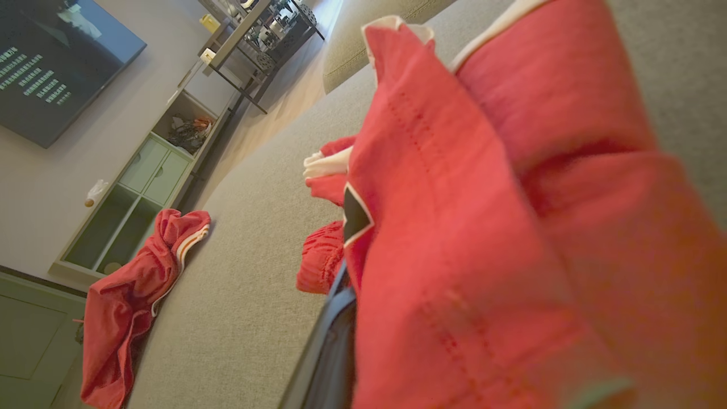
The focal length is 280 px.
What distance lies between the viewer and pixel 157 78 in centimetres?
237.2

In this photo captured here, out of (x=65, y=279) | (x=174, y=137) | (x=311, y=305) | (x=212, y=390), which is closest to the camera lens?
(x=311, y=305)

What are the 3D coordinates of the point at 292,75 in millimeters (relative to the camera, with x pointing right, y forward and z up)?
(-554, 2144, 1172)

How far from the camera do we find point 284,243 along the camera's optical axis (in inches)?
8.69

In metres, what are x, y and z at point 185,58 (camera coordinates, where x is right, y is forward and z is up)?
(-1.706, 2.608, 1.615)

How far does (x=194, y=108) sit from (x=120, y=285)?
247.9cm

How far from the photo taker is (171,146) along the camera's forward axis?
2.006 m

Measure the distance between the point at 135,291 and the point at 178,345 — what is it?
0.138 meters

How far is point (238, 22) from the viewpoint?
2.492 metres

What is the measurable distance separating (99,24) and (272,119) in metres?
1.648

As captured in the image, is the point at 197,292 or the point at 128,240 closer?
the point at 197,292

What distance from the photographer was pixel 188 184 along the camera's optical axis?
2.393 meters

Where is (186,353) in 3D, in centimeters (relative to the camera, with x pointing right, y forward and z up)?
(-16.5, 25.5, -11.7)

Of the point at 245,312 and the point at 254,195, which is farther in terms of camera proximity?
the point at 254,195

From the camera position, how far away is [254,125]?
2132 mm

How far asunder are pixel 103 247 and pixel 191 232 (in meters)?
1.999

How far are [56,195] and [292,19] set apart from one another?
2320 mm

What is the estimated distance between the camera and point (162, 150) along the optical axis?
1.954 meters

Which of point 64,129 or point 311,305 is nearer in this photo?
point 311,305

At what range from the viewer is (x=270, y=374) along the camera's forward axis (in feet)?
0.557

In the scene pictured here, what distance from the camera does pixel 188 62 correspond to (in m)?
2.616

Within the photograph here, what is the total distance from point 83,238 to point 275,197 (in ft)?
7.131

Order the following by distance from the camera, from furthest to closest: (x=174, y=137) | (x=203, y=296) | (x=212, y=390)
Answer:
(x=174, y=137) > (x=203, y=296) > (x=212, y=390)
